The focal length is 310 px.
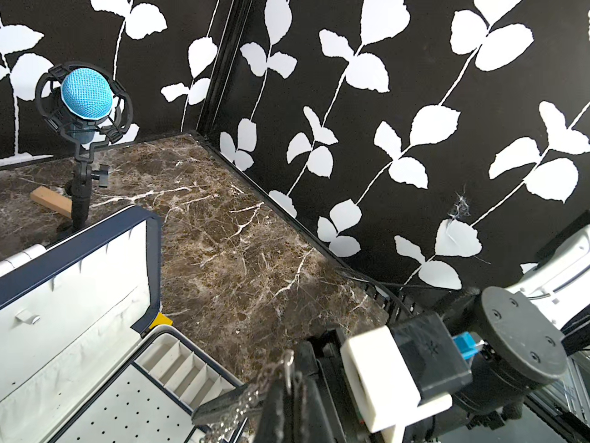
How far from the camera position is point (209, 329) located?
1.652ft

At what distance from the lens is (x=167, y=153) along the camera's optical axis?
76.6cm

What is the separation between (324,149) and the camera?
2.568ft

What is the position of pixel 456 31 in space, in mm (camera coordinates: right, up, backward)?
(298, 330, -565)

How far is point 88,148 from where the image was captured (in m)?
0.36

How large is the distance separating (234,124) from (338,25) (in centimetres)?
38.4

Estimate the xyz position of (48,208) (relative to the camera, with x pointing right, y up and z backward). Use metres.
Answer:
(-0.420, 0.020, -0.518)

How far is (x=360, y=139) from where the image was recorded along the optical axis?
0.73m

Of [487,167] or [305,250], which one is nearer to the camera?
[487,167]

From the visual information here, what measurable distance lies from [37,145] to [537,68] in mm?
922

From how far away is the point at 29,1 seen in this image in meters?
0.45

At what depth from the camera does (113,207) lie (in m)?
0.58

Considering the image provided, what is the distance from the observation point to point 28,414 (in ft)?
0.93

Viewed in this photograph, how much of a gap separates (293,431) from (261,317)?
50.7 cm

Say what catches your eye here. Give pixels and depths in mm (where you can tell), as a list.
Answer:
- jewelry chain [213, 431]
- blue-headed microphone [85, 94]: 318 mm

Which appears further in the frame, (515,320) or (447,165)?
(447,165)

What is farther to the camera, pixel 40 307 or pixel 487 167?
pixel 487 167

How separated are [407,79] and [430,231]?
1.044 feet
